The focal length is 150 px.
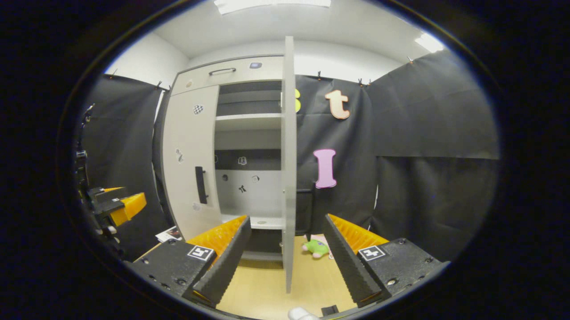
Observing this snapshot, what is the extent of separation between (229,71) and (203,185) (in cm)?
48.8

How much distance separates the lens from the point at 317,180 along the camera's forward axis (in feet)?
3.264

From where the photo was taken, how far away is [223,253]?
0.243ft

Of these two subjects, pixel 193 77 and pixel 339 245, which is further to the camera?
pixel 193 77

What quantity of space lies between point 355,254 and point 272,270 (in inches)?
30.15

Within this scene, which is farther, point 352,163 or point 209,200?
point 352,163

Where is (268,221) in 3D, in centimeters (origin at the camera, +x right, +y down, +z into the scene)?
(-7.4, 27.5, 55.1)

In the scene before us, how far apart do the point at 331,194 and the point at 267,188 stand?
0.526 m

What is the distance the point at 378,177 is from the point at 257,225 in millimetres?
1019

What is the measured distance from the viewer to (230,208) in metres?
0.735

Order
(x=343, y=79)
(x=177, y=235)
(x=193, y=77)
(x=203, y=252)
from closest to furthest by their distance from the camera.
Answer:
1. (x=203, y=252)
2. (x=193, y=77)
3. (x=177, y=235)
4. (x=343, y=79)

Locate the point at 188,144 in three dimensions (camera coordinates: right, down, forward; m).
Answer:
(-0.347, -0.076, 0.417)

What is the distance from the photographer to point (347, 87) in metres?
0.997

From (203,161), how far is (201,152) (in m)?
0.036

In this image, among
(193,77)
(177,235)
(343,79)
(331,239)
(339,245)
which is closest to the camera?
(339,245)

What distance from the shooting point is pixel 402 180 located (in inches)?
30.04

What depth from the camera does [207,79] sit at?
40.9 cm

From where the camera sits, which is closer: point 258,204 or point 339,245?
point 339,245

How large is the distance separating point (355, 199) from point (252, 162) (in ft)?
2.813

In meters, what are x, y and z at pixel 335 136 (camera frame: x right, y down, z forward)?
(0.368, -0.228, 0.991)

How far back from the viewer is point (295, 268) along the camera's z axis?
0.548 metres

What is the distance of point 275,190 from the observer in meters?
0.760

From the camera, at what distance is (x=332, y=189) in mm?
1019
